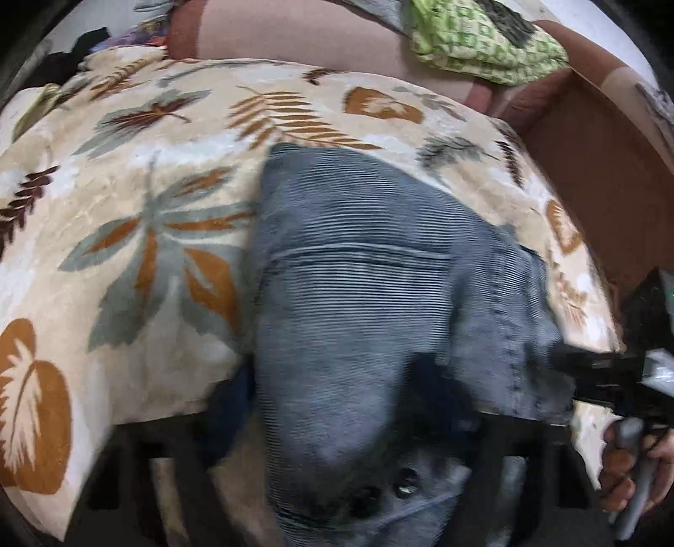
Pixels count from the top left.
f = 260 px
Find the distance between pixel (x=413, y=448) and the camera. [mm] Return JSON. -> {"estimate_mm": 84}
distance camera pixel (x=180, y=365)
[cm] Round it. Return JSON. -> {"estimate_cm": 11}
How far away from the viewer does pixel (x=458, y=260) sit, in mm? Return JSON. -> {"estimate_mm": 131}
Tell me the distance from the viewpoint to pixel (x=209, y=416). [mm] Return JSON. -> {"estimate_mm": 69}
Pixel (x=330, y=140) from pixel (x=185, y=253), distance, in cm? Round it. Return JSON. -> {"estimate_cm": 17}
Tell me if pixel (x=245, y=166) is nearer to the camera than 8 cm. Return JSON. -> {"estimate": false}
